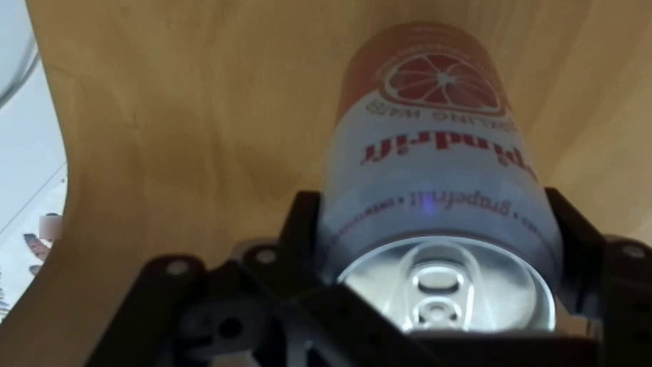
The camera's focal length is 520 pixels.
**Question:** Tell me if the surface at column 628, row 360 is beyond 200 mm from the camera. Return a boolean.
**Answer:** False

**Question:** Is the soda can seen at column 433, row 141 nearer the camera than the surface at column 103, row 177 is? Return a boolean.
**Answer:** True

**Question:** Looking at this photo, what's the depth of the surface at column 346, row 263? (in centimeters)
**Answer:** About 12.8 cm.

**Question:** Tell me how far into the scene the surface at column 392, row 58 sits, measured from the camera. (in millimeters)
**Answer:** Approximately 181 mm.

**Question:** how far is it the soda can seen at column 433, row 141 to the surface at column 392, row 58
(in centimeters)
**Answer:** ~5.5 cm

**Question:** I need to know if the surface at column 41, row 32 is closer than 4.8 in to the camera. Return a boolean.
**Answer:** False

